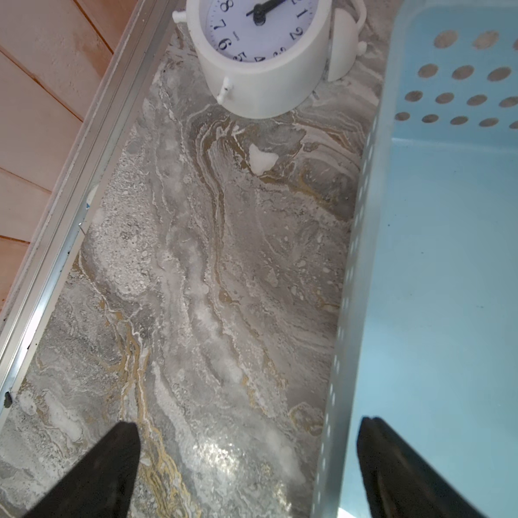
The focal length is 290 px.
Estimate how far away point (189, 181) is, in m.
0.204
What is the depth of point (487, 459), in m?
0.161
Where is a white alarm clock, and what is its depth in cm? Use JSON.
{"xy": [260, 44], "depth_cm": 17.2}
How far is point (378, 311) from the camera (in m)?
0.177
